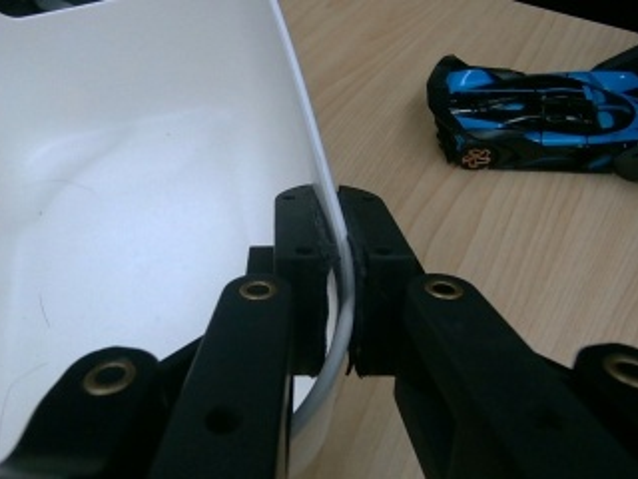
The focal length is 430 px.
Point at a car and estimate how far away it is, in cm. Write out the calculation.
Position in the image: (547, 122)
Edges: (549, 170), (558, 72)
Size in pixels = sqrt((558 - 549)^2 + (170 - 72)^2) = 98 px
Real size: about 5.9 cm
Distance from the camera = focal length * real size / size in pixels = 430 * 5.9 / 98 = 25.9 cm
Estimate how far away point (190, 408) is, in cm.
5.5
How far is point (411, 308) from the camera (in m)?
0.076
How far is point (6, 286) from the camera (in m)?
0.245
